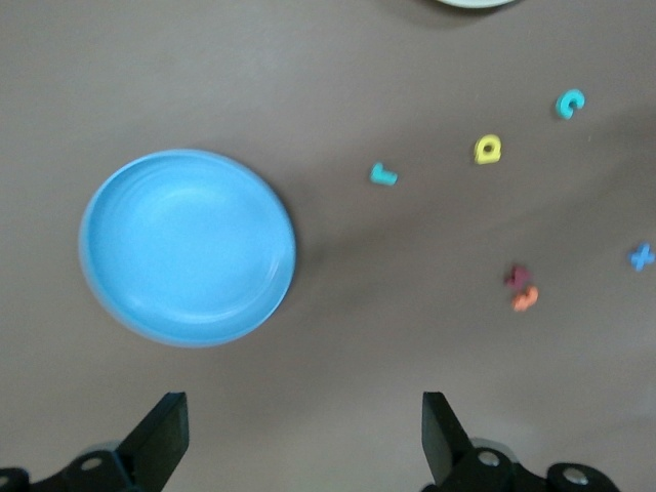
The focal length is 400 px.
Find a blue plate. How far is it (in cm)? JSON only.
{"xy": [188, 246], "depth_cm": 39.8}
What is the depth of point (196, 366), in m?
0.448
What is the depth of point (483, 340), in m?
0.479
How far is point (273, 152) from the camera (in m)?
0.385
